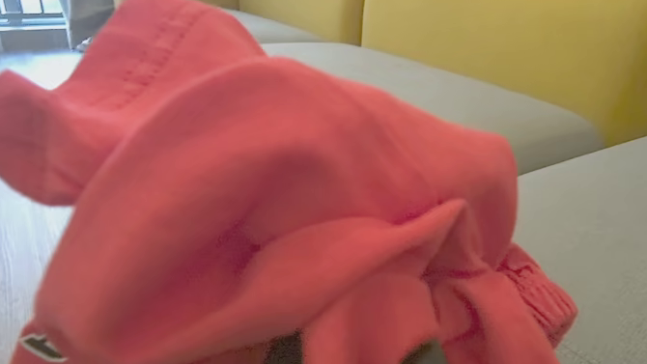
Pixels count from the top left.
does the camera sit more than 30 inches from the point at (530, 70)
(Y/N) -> Y
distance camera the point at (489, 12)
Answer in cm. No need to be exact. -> Approximately 133 centimeters
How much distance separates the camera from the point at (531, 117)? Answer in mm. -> Approximately 1007 millimeters
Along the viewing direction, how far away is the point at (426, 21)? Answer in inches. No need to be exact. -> Approximately 61 inches
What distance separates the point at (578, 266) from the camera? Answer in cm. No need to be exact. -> Approximately 47 centimeters
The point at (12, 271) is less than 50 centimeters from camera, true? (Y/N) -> N
